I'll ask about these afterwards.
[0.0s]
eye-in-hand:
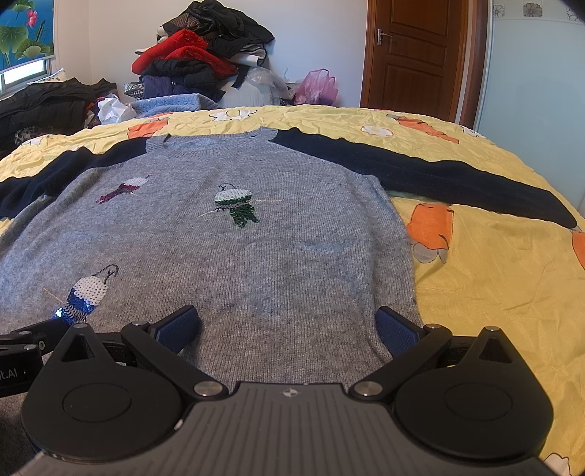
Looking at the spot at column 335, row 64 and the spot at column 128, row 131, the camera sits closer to the spot at column 128, row 131.
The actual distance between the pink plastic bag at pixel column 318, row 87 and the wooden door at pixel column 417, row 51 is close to 3.2ft.
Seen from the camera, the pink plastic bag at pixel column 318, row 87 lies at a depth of 5.6ft.
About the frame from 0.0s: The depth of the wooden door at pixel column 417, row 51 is 5.3ft.
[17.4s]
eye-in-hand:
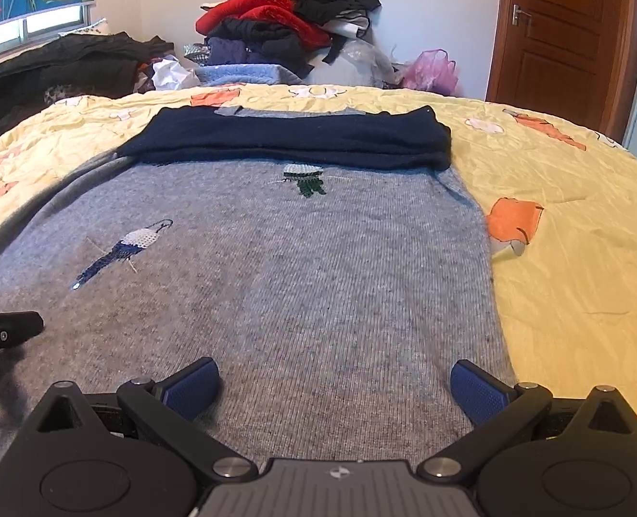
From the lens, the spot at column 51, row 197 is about 0.9ft away.
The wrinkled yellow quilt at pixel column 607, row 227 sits 0.8ft from the camera.
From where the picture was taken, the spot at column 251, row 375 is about 0.5ft away.
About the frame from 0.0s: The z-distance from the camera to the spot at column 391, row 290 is 0.5ft.
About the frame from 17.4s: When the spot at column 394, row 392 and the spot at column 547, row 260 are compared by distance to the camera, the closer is the spot at column 394, row 392.
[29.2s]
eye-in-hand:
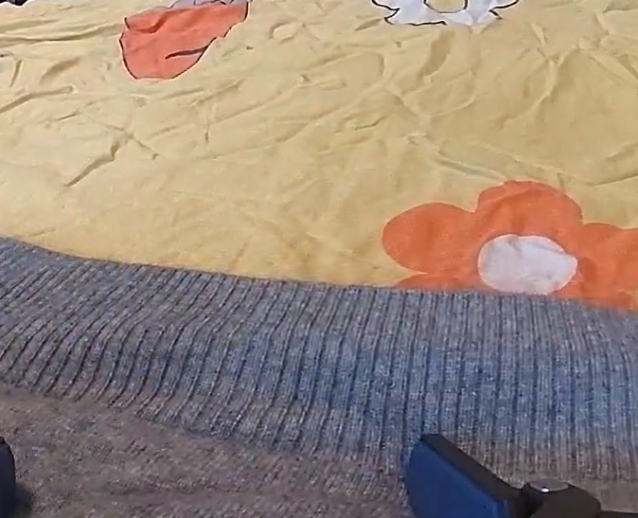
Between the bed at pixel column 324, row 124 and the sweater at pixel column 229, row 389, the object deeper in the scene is the bed.
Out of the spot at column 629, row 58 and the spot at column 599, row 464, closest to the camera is the spot at column 599, row 464.
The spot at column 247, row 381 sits 0.6ft from the camera.
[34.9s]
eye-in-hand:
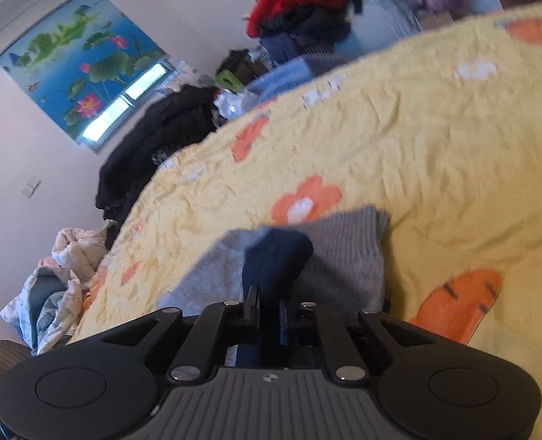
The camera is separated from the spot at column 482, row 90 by 0.7ft.
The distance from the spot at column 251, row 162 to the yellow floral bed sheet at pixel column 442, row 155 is 1.1ft.
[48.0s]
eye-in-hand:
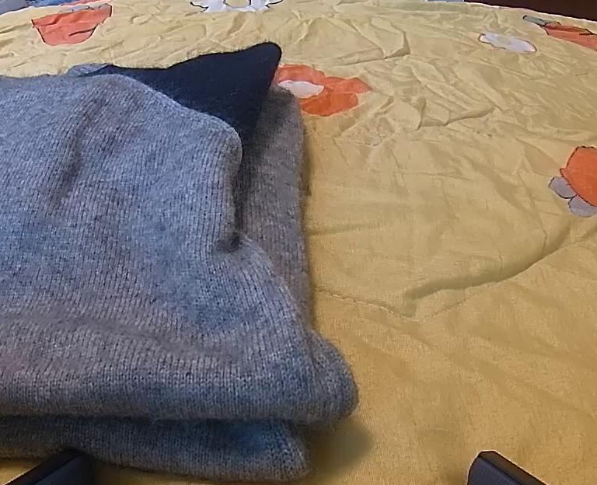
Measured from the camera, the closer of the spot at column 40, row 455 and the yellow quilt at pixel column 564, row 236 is the spot at column 40, row 455.
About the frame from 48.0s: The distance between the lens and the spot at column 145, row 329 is 0.5ft.
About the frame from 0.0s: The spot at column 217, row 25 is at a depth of 4.3ft.
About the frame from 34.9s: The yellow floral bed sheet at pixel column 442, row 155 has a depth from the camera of 0.7ft.
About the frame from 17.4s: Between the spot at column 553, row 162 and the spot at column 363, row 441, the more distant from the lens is the spot at column 553, row 162.
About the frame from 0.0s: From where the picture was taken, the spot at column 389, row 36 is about 5.2ft away.
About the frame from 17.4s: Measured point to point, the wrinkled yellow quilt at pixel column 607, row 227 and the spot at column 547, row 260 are 0.4ft apart.
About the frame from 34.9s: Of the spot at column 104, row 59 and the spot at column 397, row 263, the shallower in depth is the spot at column 397, row 263.
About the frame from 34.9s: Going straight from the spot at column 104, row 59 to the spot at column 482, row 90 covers 9.0ft.
